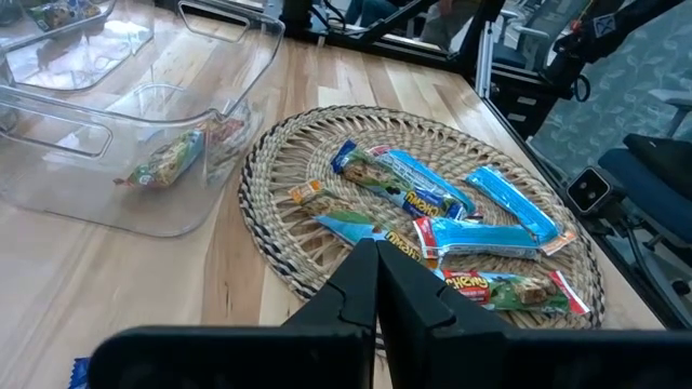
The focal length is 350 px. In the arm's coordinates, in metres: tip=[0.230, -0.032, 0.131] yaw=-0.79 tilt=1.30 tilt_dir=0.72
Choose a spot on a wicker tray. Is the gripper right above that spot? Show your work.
Wicker tray: at (294, 150)
Spot straight below the gripper: below the image
Error right in the image ≈ -0.046 m
Error up in the image ≈ 0.237 m
Image right, in the arm's axes = (cos(yaw), sin(yaw)) = (cos(-0.79), sin(-0.79)) = (0.704, -0.710)
Image up, in the arm's axes = (-sin(yaw), cos(yaw)) = (0.710, 0.704)
Move = error right * image right + error up * image up = -0.046 * (0.704, -0.710) + 0.237 * (0.710, 0.704) = (0.136, 0.200) m
Goal = tip + move = (0.230, -0.032) + (0.136, 0.200) = (0.366, 0.168) m
Distance to move = sqrt(0.136^2 + 0.200^2) = 0.242 m
Lined up (within 0.02 m)? 0.242 >= 0.02, so no
